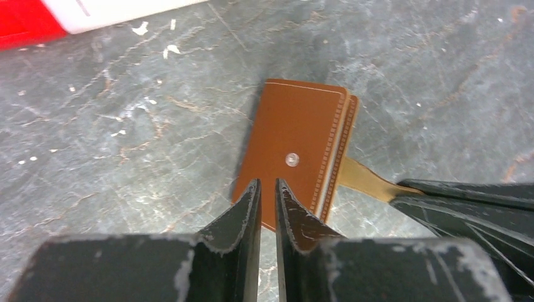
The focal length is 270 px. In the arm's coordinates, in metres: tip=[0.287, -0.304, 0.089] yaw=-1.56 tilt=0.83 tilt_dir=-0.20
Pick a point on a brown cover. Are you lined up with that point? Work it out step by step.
Brown cover: pixel (306, 110)
Going straight down, the gripper lands at: (250, 169)
Gap right in the picture ≈ 0.034 m
Gap up in the picture ≈ 0.044 m
Picture right, in the arm's axes = (cos(yaw), sin(yaw)) = (cos(-1.56), sin(-1.56)) = (0.011, -1.000)
Picture up, in the arm's axes = (-sin(yaw), cos(yaw)) = (1.000, 0.011)
Move = gap right × picture right + gap up × picture up = 0.034 × (0.011, -1.000) + 0.044 × (1.000, 0.011) = (0.044, -0.034) m
Target = tip + move = (0.287, -0.304) + (0.044, -0.034) = (0.331, -0.338) m
Length of the move = √(0.044² + (-0.034)²) = 0.056 m
Lined up (within 0.02 m)? 0.056 ≥ 0.02, so no
